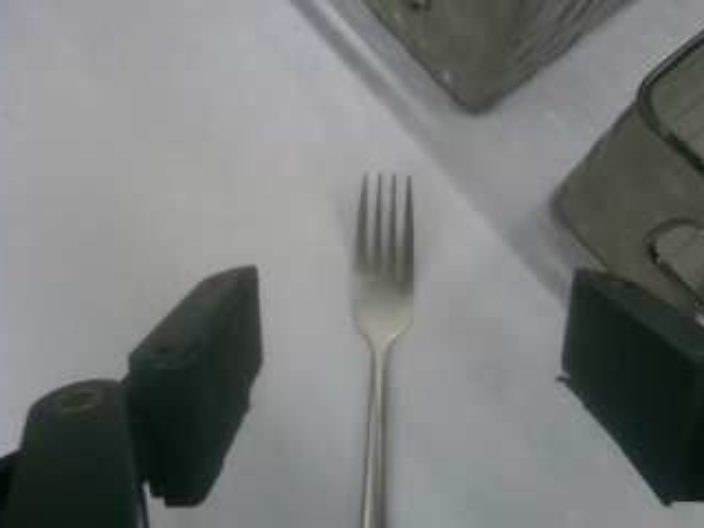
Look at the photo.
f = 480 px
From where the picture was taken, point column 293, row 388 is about one hundred eighty-six millimetres away.
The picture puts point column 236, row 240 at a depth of two hundred millimetres.
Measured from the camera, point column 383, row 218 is one hundred ninety-eight millimetres away.
